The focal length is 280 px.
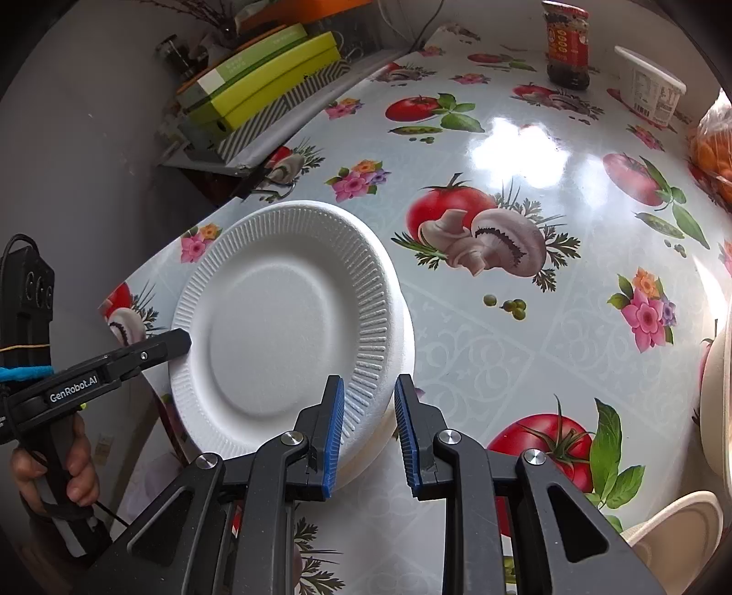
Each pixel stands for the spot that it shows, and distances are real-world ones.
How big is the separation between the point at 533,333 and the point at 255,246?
0.596 ft

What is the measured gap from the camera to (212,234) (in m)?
0.273

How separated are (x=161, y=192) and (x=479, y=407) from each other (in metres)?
1.133

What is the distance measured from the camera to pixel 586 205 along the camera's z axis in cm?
14.9

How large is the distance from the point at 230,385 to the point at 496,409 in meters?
0.154

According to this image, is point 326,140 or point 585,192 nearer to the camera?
point 585,192

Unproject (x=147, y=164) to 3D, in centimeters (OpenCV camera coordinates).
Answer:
(-76.6, -51.5, 66.2)

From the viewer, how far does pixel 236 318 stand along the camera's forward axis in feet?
0.565

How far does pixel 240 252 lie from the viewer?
18.1 centimetres

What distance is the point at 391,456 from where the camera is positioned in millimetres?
132

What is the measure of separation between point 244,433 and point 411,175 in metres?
0.223

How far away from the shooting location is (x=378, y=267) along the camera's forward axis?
0.447 ft

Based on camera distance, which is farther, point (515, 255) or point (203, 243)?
point (203, 243)

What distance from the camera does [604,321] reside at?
0.390 feet

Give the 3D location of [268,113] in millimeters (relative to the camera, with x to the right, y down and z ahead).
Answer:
(-161, -330, 366)

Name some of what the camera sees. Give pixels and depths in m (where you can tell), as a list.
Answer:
- table (525,361): 0.129 m
- sauce jar (567,43)
- white tub (648,90)

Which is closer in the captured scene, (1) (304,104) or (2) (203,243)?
(2) (203,243)

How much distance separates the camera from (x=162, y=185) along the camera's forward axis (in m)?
0.751
